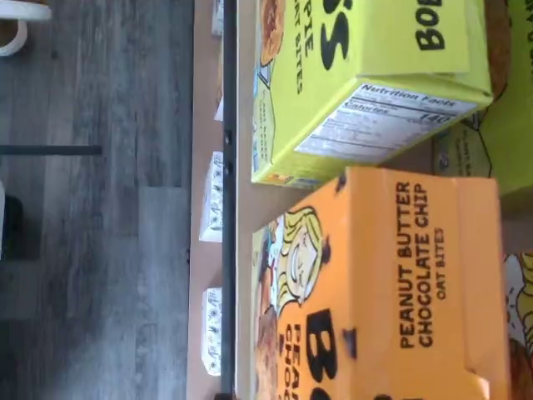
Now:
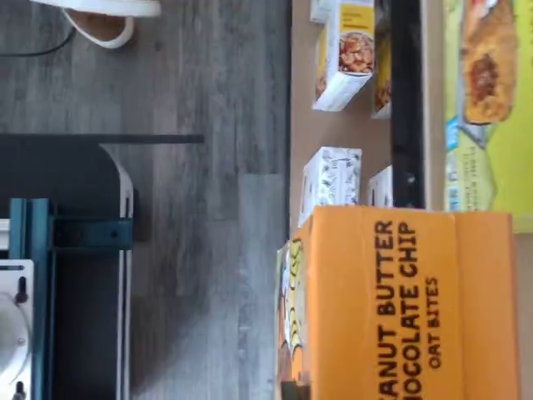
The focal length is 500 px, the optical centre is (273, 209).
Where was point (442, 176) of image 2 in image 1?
[250, 131]
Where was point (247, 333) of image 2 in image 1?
[146, 356]
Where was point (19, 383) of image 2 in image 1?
out of view
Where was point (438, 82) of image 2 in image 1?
[248, 35]
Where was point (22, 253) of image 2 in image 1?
out of view
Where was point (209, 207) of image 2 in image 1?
[106, 221]
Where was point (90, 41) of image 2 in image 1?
out of view
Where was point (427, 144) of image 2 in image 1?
[237, 100]
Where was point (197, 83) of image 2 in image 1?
[96, 94]
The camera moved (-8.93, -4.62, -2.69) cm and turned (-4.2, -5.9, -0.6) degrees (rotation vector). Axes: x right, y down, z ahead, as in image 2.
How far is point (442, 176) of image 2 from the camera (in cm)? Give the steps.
Same point in image 1: (250, 131)
Lens distortion: small
Corrected for the turn = (250, 131) rotated by (4.2, 5.9, 0.6) degrees = (303, 93)
Shift in x = 303 - 442 = -139 px
Pixels from centre = 303 - 273 = 30 px
Depth = (focal length * move right - pixels from centre * move ahead) / shift = (500 * (-8.93) - 30 * (-2.69)) / (-139) = (-4465 - (-80.7)) / (-139) = -4384.3 / (-139) = 31.5 cm
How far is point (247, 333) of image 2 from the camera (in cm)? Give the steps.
Same point in image 1: (146, 356)
Lens distortion: small
Corrected for the turn = (146, 356) rotated by (4.2, 5.9, 0.6) degrees = (200, 313)
Shift in x = 200 - 247 = -47 px
Pixels from centre = 200 - 273 = -73 px
Depth = (focal length * move right - pixels from centre * move ahead) / shift = (500 * (-8.93) - (-73) * (-2.69)) / (-47) = (-4465 - 196.37) / (-47) = -4661.37 / (-47) = 99.2 cm
